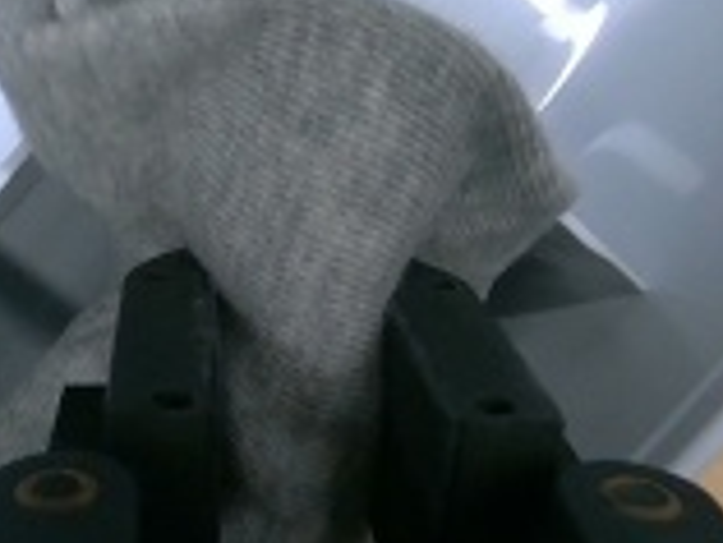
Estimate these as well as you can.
What depth does the camera see pixel column 135, row 177 at in cm?
Answer: 9.3
What depth does the camera see pixel column 186, row 384 at in cm?
Answer: 7.6
What depth does the camera see pixel column 172, row 43 at in cm?
Answer: 8.5
What depth does the camera see pixel column 232, row 71 at in cm?
Answer: 8.6
What depth does the camera see pixel column 633, row 25 at in cm?
Answer: 16.7
What depth does the camera see pixel column 241, row 255 at in cm?
Answer: 9.0
Quick sanity check: pixel column 458, row 499 more than 4 centimetres out from the camera? True or false?
Answer: True.
Estimate the true distance between pixel column 241, row 255 and pixel column 186, row 384. Answer in cm.
Answer: 1.8
